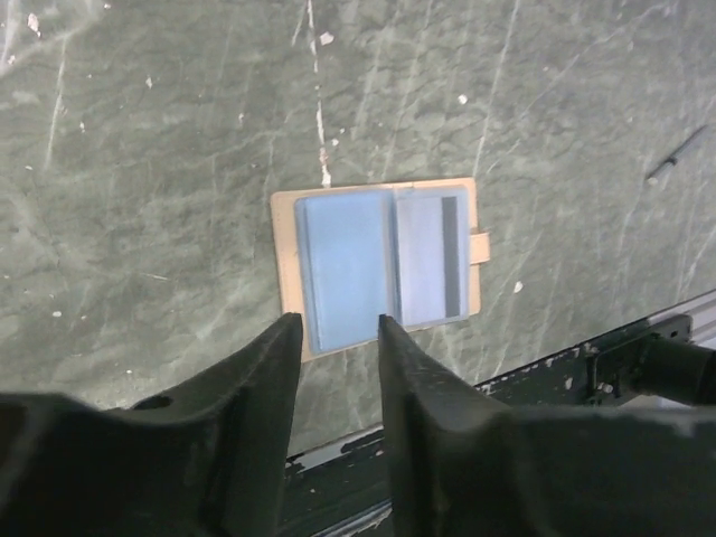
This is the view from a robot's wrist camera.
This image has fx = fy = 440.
The additional distance from the camera to pixel <629, 161>, beyond pixel <110, 77>, is two hundred twenty-nine millimetres.
Checking pixel <33, 425> against pixel <432, 294>, the farther from the camera turns out to be pixel <432, 294>.
Between pixel <79, 285> and pixel <254, 424>, the one more in the foreground is pixel <254, 424>.
The range from the camera to pixel <303, 168> is two hundred sixty-two millimetres.
The real-world distance between pixel <303, 168> and pixel <33, 425> is approximately two hundred thirty-six millimetres.
Between pixel <79, 285> and pixel <254, 424>, the distance is one hundred fifty-seven millimetres.
